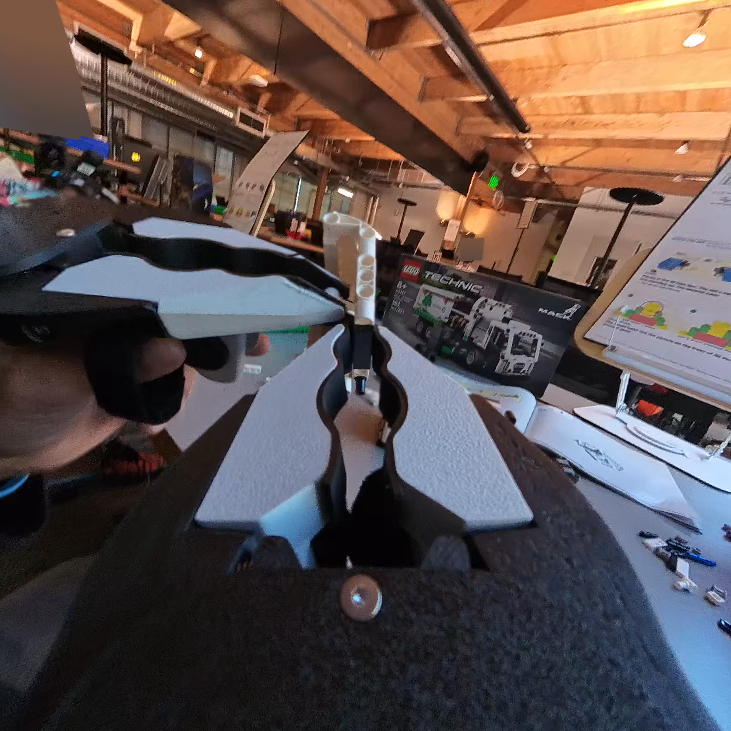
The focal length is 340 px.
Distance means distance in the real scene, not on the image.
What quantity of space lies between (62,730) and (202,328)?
0.337 ft

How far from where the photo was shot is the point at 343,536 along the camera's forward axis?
23.5cm

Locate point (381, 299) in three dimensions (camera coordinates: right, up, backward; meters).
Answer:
(0.043, 0.186, -0.951)

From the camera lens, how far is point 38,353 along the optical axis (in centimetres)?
13.6

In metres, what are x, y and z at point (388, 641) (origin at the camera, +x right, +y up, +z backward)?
(0.003, -0.037, -0.045)

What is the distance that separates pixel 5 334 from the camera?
11.2 cm

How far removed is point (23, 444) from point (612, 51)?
5.536 m

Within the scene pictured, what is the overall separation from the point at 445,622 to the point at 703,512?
53.5cm

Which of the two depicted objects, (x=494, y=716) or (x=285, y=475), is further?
(x=285, y=475)

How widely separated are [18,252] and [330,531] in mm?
217

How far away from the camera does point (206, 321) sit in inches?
4.73

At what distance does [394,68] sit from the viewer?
464.2cm

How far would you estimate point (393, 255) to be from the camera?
71.37 inches

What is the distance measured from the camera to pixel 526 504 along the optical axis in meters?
0.067

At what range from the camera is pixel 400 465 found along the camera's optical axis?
0.075m

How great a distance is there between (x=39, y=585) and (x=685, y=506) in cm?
65.8

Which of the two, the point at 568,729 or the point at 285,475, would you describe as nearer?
the point at 568,729

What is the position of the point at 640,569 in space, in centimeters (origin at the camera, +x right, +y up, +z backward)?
(22.7, -16.9, -27.9)

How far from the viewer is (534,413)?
1.788ft

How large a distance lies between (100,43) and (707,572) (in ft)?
15.423
